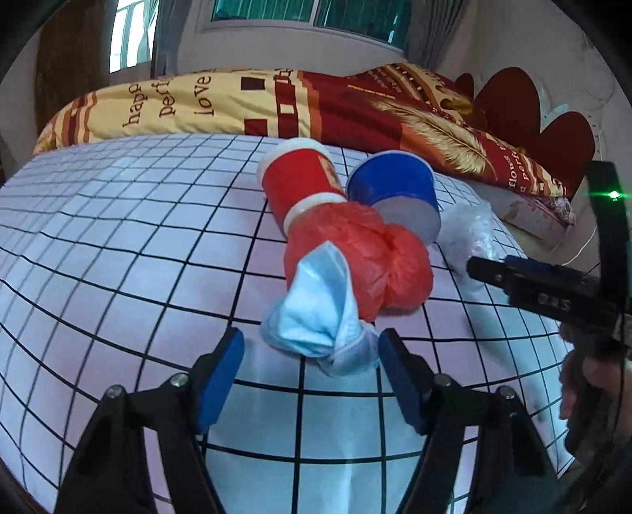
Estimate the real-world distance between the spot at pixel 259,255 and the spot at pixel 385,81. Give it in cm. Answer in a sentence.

The 3D distance between the spot at pixel 259,255 and the spot at pixel 385,81 comes to 151.3 cm.

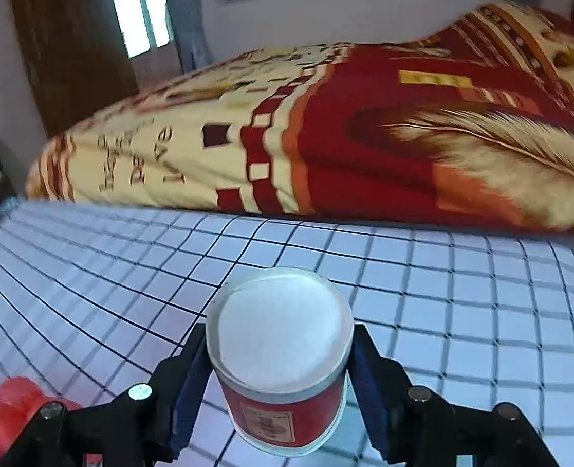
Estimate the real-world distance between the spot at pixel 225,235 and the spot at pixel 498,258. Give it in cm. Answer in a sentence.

The 3D distance between the spot at pixel 225,235 and the spot at pixel 498,258 comes to 32.7 cm.

